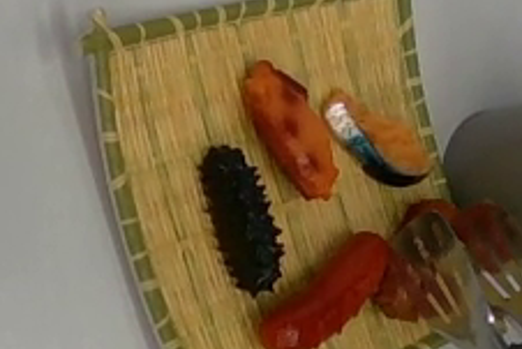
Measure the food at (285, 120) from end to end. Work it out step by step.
True span ~ 7.6 cm
Edge pixels: (256, 65), (327, 197)
Span in the image = sqrt((327 - 256)**2 + (197 - 65)**2) = 150 px
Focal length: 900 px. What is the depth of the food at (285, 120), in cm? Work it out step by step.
Depth = focal length * true span / span in the image = 900 * 7.6 / 150 = 45.6 cm
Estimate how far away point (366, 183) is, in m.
0.50
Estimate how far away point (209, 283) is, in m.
0.44
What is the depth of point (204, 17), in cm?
44.0
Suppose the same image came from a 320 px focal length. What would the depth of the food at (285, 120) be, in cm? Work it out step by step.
Depth = focal length * true span / span in the image = 320 * 7.6 / 150 = 16.2 cm
